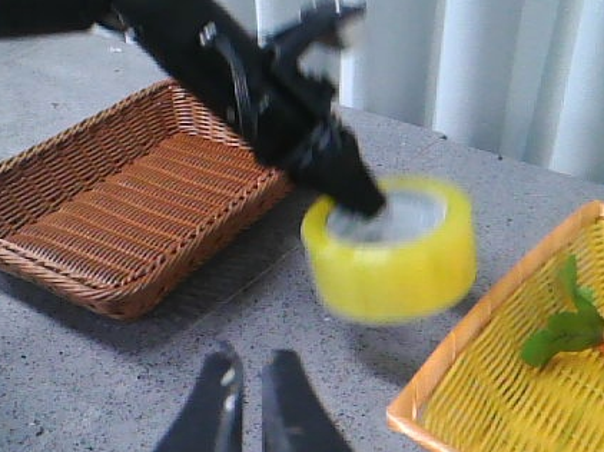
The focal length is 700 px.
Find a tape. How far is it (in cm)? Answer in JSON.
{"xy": [408, 276], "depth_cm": 43.7}
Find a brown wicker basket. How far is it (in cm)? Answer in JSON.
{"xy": [110, 210], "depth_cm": 68.1}
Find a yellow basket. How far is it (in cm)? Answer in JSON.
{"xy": [584, 446], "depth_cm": 42.6}
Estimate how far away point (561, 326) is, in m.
0.464
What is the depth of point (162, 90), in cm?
78.6
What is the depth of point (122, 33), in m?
0.431
